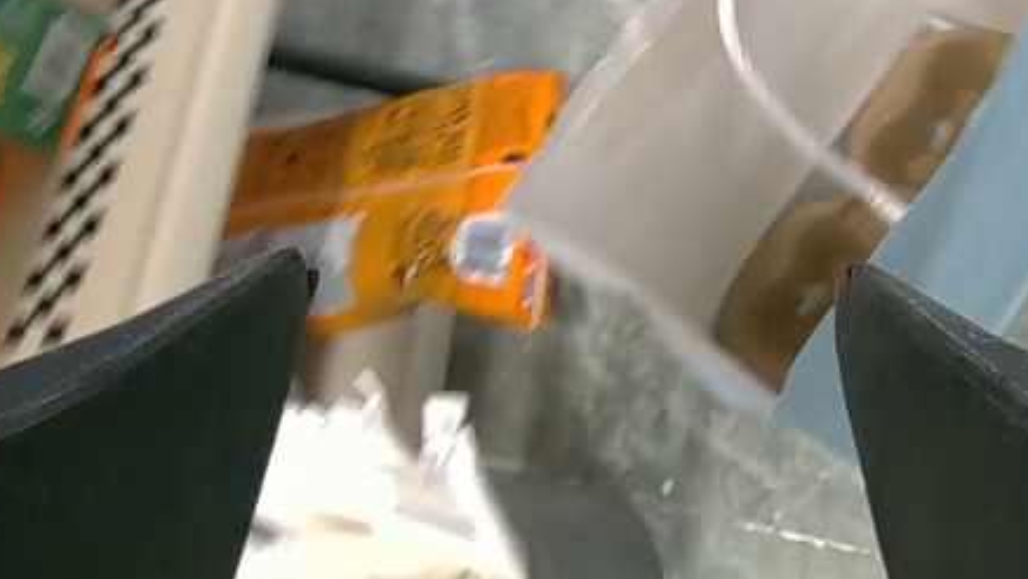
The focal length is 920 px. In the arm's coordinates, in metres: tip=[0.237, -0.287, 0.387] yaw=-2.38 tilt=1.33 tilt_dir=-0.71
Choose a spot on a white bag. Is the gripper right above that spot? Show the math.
White bag: at (666, 165)
Where the gripper would land: (876, 497)
Gap right in the image ≈ -0.046 m
Gap up in the image ≈ 0.110 m
Image right, in the arm's axes = (cos(yaw), sin(yaw)) = (cos(-2.38), sin(-2.38)) = (-0.724, -0.690)
Image up, in the arm's axes = (-sin(yaw), cos(yaw)) = (0.690, -0.724)
Move = gap right × image right + gap up × image up = -0.046 × (-0.724, -0.690) + 0.110 × (0.690, -0.724) = (0.109, -0.048) m
Goal = tip + move = (0.237, -0.287) + (0.109, -0.048) = (0.346, -0.335) m
Distance to move = √(0.109² + (-0.048)²) = 0.119 m
Lined up (within 0.02 m)? 0.119 ≥ 0.02, so no
